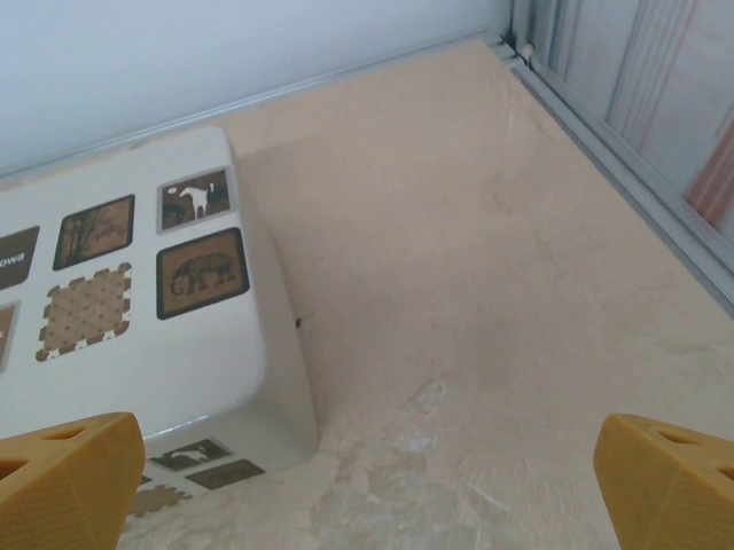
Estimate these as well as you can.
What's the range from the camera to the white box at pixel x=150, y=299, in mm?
The white box at pixel x=150, y=299 sits about 187 millimeters away.
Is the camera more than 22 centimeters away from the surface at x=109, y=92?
Yes.
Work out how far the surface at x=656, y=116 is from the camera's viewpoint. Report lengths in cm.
That's 33.3 centimeters.
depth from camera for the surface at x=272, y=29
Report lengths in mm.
That's 461 millimeters.
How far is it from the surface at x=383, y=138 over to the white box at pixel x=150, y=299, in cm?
23.5 centimeters or so.
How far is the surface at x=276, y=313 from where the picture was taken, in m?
It's about 0.210 meters away.
